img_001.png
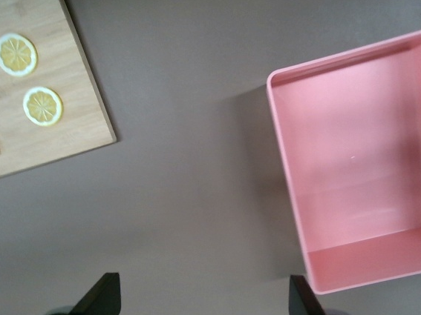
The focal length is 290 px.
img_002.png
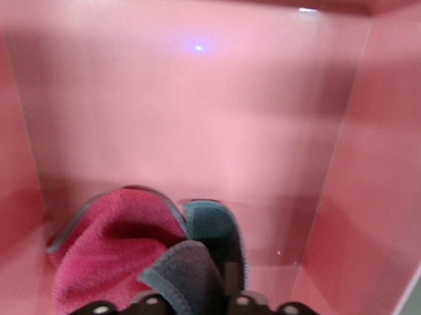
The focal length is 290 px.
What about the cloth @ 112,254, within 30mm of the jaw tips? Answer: no
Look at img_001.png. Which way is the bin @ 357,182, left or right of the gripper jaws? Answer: right
